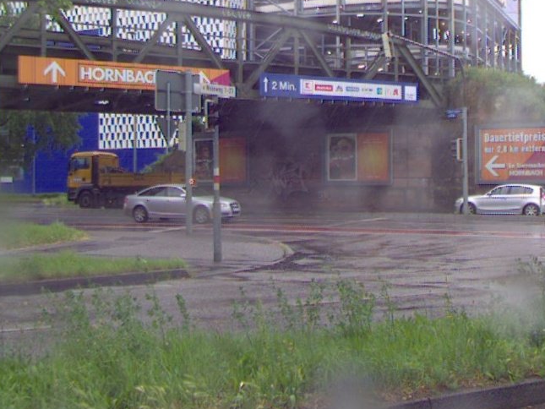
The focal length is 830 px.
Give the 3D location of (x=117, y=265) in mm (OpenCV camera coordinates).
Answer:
(-2489, 934, 13485)

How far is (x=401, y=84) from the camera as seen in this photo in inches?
1613

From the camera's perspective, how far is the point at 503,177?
40776mm

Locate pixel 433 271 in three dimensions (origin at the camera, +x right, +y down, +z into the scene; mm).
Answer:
(2516, 1007, 13076)

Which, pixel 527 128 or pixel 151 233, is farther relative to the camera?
pixel 527 128

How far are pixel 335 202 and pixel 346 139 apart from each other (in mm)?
3303

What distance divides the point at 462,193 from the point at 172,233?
1695 cm

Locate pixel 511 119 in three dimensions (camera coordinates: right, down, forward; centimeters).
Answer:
(1166, -398, 4017)

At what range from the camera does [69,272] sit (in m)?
12.7

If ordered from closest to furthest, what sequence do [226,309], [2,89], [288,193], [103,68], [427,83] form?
[226,309], [103,68], [2,89], [427,83], [288,193]

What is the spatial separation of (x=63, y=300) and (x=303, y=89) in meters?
26.5

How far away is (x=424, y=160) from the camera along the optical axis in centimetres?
4241

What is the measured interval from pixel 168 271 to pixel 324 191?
31.2 meters

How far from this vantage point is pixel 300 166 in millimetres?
45529

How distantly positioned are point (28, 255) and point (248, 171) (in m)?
32.9

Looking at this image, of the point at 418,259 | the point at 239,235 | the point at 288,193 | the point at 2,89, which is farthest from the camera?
the point at 288,193

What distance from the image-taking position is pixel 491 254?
53.7ft

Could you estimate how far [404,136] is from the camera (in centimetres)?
4285

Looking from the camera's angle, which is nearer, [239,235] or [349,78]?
[239,235]

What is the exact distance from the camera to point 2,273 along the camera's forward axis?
12.2 metres

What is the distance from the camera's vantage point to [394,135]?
43.1 m

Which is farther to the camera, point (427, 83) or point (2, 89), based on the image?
point (427, 83)

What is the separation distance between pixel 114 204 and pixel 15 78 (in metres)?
6.08
